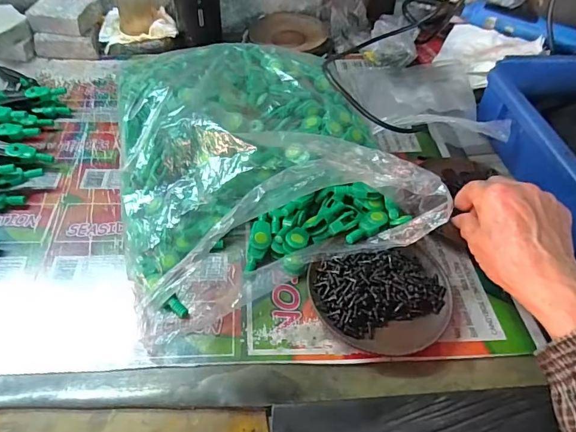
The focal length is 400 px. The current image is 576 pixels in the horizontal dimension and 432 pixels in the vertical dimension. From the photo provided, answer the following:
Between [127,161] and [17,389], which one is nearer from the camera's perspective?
[17,389]

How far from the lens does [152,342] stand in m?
0.298

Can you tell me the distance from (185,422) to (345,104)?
336mm

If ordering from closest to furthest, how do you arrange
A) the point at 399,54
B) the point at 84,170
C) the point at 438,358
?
the point at 438,358 → the point at 84,170 → the point at 399,54

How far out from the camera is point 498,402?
0.962ft

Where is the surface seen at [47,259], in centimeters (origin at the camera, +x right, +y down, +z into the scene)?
(-21.5, 3.9, 34.6)

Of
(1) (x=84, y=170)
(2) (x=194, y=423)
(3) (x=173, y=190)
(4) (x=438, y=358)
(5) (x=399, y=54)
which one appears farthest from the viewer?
(5) (x=399, y=54)

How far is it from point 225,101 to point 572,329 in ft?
1.111

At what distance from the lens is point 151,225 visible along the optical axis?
330 millimetres

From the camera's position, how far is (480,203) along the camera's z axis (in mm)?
332

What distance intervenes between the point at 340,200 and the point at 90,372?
10.12 inches

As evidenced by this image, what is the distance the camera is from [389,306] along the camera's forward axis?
1.064ft

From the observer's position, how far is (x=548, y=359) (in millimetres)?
282

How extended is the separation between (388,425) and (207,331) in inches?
5.73

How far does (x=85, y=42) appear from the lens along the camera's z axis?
0.553m

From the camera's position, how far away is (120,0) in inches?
22.35

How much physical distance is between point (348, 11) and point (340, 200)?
37.8 centimetres

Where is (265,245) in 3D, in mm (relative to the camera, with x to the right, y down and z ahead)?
(-20, 27, 359)

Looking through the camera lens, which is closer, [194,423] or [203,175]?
[194,423]

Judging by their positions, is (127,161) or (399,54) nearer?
(127,161)

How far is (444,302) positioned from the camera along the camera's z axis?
1.092ft

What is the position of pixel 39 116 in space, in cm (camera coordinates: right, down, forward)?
(-29.5, -11.7, 45.8)

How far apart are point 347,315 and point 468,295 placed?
0.118 metres
